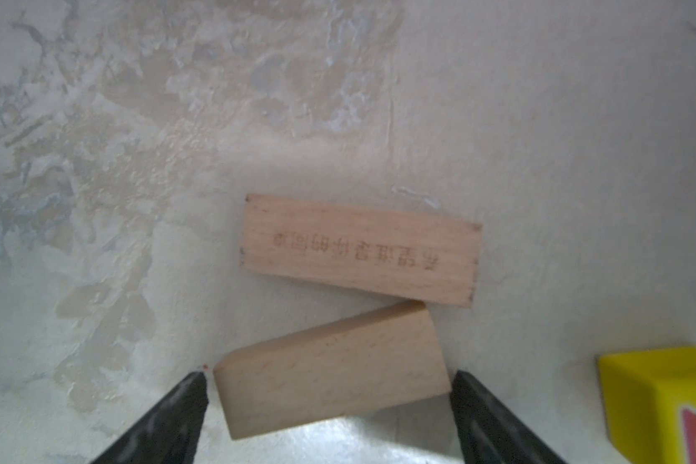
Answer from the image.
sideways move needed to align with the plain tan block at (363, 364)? 0.012 meters to the right to line up with the plain tan block at (363, 364).
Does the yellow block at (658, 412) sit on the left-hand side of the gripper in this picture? nope
